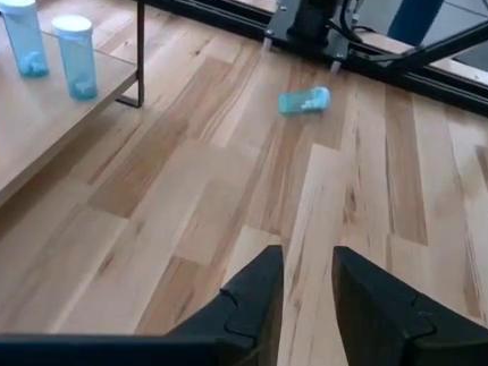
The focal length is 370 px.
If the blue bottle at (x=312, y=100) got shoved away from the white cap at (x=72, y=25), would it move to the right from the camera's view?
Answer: yes
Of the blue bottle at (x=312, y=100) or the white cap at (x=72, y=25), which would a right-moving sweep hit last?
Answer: the blue bottle
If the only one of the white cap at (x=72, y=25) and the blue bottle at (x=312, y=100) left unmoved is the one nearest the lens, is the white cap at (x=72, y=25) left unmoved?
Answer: yes
